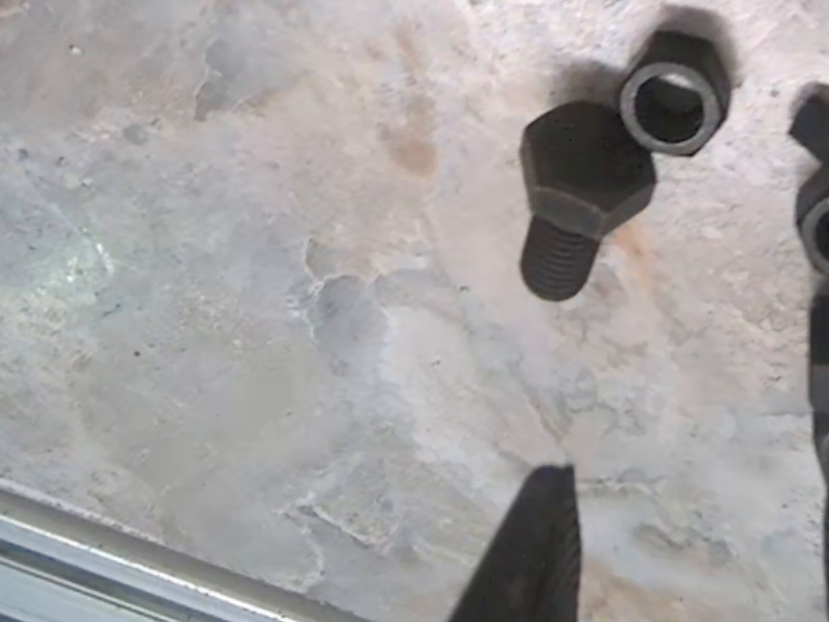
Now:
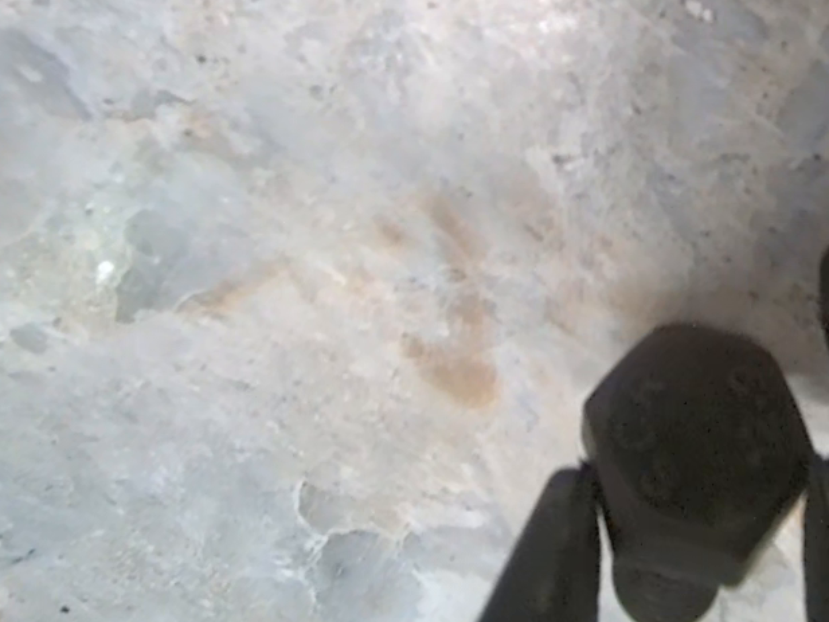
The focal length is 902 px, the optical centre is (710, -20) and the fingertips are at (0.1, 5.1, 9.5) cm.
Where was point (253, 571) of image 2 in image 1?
[271, 313]
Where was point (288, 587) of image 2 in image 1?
[295, 325]
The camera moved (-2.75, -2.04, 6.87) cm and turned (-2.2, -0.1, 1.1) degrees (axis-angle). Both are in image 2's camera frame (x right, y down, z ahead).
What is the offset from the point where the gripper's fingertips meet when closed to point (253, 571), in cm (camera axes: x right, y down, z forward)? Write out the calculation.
Same point in image 1: (271, 313)
Lens distortion: small
Without the rotation = (271, 313) rotated by (2.2, 0.1, -1.1) degrees = (285, 282)
Disparity in y = 282 − 571 = -289 px
Pixels from centre = 282 − (-20) = 302 px
Depth = (focal length × move down − pixels from centre × move ahead) ÷ disparity = (902 × (-2.04) − 302 × 6.87) ÷ (-289) = (-1840.08 − 2074.74) ÷ (-289) = -3914.82 ÷ (-289) = 13.5 cm
Right of the camera ≈ -6.8 cm
Down from the camera ≈ 8.2 cm
Offset = (right, down, depth) − fingertips = (-6.8, 8.2, 13.5) − (0.1, 5.1, 9.5) = (-6.9, 3.1, 4.0) cm
Between the fingers? no
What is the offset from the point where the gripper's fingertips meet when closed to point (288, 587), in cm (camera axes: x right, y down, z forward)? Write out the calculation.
Same point in image 1: (295, 325)
Lens distortion: small
Without the rotation = (295, 325) rotated by (2.2, 0.1, -1.1) degrees = (309, 293)
Disparity in y = 293 − 587 = -294 px
Pixels from centre = 293 − (-20) = 313 px
Depth = (focal length × move down − pixels from centre × move ahead) ÷ disparity = (902 × (-2.04) − 313 × 6.87) ÷ (-294) = (-1840.08 − 2150.31) ÷ (-294) = -3990.39 ÷ (-294) = 13.6 cm
Right of the camera ≈ -6.4 cm
Down from the camera ≈ 8.5 cm
Offset = (right, down, depth) − fingertips = (-6.4, 8.5, 13.6) − (0.1, 5.1, 9.5) = (-6.5, 3.4, 4.1) cm
Between the fingers? no
